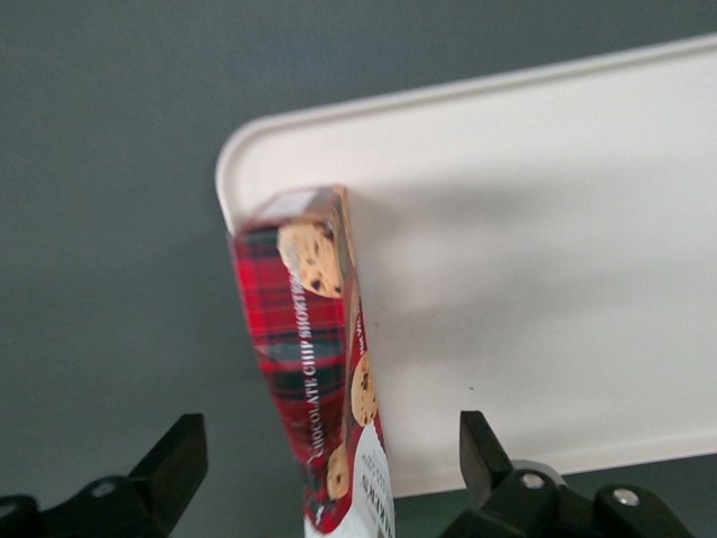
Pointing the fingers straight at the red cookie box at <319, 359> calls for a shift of 0.1 centimeters left and 3.0 centimeters up.
